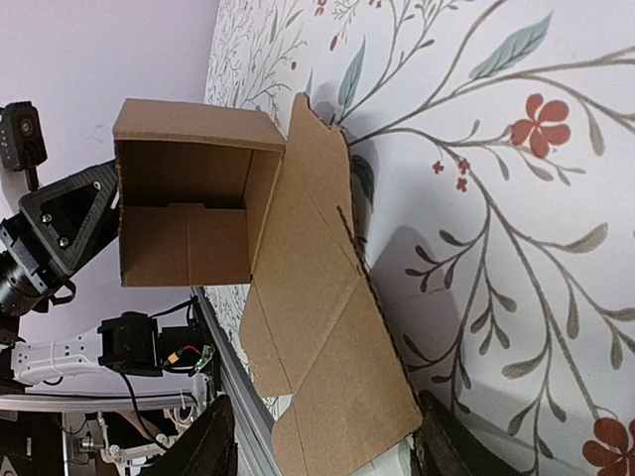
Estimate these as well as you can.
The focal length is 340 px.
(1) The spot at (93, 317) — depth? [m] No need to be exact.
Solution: Roughly 0.61m.
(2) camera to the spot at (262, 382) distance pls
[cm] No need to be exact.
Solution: Roughly 23cm.
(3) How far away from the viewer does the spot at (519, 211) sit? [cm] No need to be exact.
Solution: Roughly 7cm.
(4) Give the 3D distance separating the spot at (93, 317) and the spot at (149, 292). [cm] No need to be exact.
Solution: Roughly 15cm.
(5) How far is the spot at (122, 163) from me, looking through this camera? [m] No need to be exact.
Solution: Roughly 0.19m.
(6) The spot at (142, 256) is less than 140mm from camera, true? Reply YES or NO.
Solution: NO.
